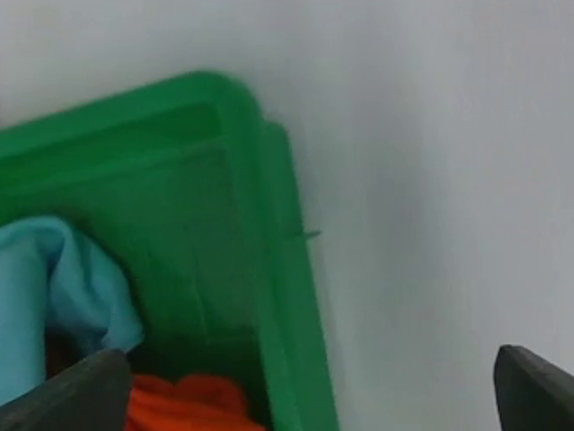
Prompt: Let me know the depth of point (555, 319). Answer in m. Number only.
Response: 0.241

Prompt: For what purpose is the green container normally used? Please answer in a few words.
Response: Holding or storing items

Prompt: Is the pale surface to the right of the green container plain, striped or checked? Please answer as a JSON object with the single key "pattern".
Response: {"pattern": "plain"}

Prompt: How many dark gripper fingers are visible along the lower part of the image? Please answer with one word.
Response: Two

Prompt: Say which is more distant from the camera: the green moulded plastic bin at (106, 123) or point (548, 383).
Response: green moulded plastic bin at (106, 123)

